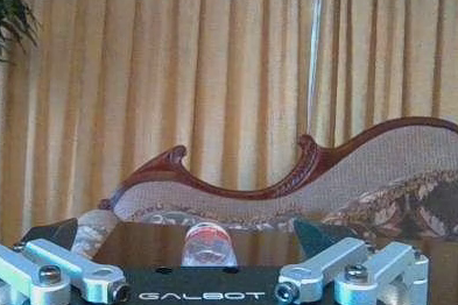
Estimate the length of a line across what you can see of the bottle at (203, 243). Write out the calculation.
Actual span ≈ 5.8 cm
Endpoints: (184, 243), (231, 243)
Apparent span = 231 - 184 = 47 px
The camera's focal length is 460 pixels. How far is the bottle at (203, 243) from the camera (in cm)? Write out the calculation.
Depth = focal length × actual span / apparent span = 460 × 5.8 / 47 = 56.8 cm
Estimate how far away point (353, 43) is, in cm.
254.8
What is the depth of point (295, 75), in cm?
251.5
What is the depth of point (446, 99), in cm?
252.6
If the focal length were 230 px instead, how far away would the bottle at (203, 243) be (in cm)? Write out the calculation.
Depth = focal length × actual span / apparent span = 230 × 5.8 / 47 = 28.4 cm
